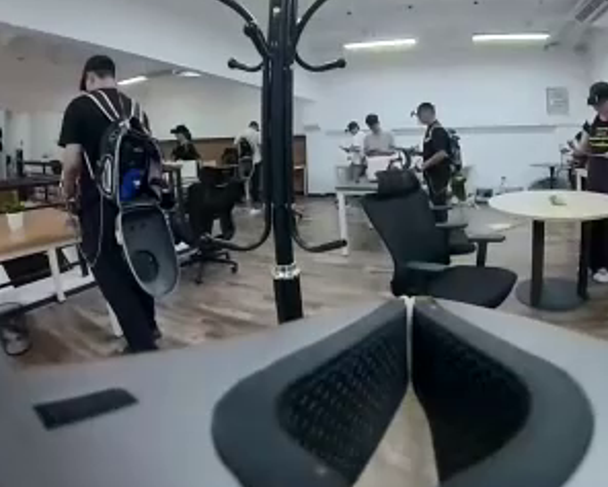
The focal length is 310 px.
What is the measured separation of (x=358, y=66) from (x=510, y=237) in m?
4.283

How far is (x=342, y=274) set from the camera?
119.79 inches

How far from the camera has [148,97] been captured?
6.954 metres

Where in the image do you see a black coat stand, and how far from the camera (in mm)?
(280, 101), 521 mm

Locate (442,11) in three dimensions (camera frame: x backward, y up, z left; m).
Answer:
(-3.715, 3.664, -2.025)

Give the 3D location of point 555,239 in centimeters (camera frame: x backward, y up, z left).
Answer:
(-288.9, -12.0, -282.1)

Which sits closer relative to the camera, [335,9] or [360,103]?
[335,9]

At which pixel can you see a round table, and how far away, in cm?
[565,210], 149.4 cm

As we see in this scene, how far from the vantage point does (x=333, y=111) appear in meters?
5.937

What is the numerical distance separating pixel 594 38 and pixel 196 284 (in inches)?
275.07

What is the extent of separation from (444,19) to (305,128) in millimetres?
3576

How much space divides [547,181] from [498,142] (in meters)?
1.215

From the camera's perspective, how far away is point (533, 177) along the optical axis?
4.610 meters

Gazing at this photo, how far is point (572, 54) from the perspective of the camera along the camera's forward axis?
3424 mm

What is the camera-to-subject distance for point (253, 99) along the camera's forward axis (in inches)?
221.87

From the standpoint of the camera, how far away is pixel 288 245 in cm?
60.4

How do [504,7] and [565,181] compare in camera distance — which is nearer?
[504,7]

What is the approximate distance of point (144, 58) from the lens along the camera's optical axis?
313.3 centimetres

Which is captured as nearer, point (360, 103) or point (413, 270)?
point (413, 270)
